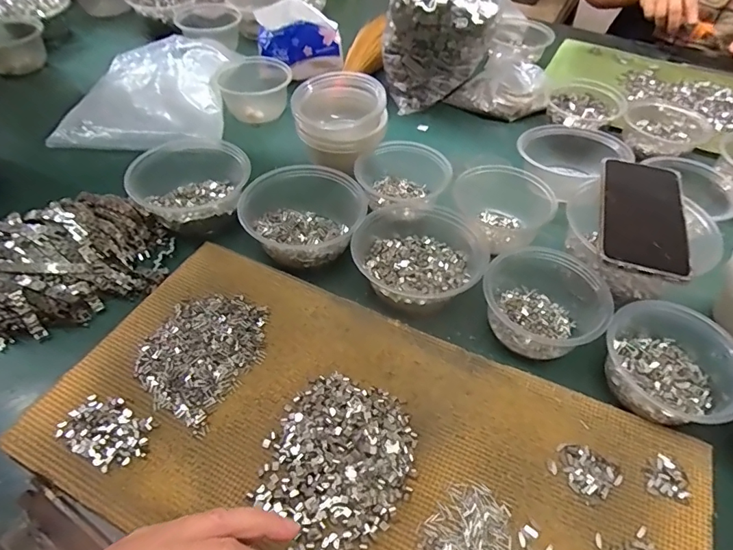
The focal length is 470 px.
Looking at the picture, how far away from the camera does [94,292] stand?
475mm

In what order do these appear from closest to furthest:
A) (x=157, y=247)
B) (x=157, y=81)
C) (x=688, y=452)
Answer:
(x=688, y=452), (x=157, y=247), (x=157, y=81)

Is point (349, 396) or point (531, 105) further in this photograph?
point (531, 105)

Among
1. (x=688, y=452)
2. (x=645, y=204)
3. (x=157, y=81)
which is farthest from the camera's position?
(x=157, y=81)

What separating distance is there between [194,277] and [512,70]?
1.801 feet

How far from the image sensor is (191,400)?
0.40m

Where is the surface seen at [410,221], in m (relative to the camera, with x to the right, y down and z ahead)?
(0.052, -0.062, 0.545)

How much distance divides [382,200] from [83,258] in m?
0.34

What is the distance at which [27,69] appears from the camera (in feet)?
2.54

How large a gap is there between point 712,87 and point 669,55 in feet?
0.38

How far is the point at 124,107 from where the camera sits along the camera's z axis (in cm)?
69.8

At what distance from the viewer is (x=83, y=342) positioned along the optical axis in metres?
0.45

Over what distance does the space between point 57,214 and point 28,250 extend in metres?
0.05

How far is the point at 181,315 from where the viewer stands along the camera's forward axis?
0.46 meters

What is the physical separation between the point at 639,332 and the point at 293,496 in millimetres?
355

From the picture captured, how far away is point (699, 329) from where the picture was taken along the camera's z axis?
1.336 feet

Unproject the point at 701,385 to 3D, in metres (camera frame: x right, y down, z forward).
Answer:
(0.300, 0.098, 0.417)

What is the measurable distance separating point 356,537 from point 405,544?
3.6 cm

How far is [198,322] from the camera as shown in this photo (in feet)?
1.47

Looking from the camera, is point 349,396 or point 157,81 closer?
point 349,396

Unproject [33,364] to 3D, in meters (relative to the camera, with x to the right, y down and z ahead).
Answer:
(-0.311, 0.083, 0.436)

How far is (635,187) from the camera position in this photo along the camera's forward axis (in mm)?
478

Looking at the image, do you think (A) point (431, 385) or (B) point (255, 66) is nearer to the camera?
(A) point (431, 385)
